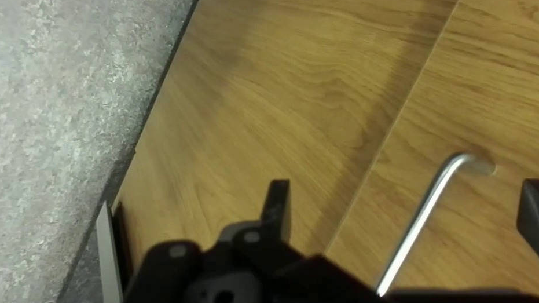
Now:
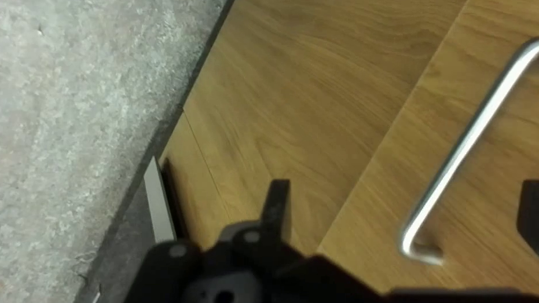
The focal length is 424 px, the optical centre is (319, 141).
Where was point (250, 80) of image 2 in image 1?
[192, 123]
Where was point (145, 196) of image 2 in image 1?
[96, 244]
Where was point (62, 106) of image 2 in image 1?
[10, 153]
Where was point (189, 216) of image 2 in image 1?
[135, 264]
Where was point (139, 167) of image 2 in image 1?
[95, 210]
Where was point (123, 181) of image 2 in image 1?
[80, 226]
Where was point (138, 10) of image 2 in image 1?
[85, 52]
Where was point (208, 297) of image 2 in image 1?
on the gripper
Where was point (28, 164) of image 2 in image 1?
out of view
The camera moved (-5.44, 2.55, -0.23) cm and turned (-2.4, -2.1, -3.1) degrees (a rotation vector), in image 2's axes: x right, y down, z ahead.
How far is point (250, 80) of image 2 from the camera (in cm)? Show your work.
In image 1: (192, 123)
Lens distortion: small
With the camera's turn undone = (192, 123) rotated by (2.4, 2.1, 3.1) degrees = (210, 99)
Parallax in x = 210 - 250 = -40 px
Pixels from centre = 210 - 319 = -109 px
Depth = (focal length * move right - pixels from centre * move ahead) / parallax = (424 * (-5.44) - (-109) * (-0.23)) / (-40) = (-2306.56 - 25.07) / (-40) = -2331.63 / (-40) = 58.3 cm
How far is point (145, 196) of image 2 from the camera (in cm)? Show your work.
In image 1: (96, 244)
Lens distortion: small
With the camera's turn undone = (96, 244) rotated by (2.4, 2.1, 3.1) degrees = (113, 212)
Parallax in x = 113 - 145 = -32 px
Pixels from centre = 113 - 319 = -206 px
Depth = (focal length * move right - pixels from centre * move ahead) / parallax = (424 * (-5.44) - (-206) * (-0.23)) / (-32) = (-2306.56 - 47.38) / (-32) = -2353.94 / (-32) = 73.6 cm
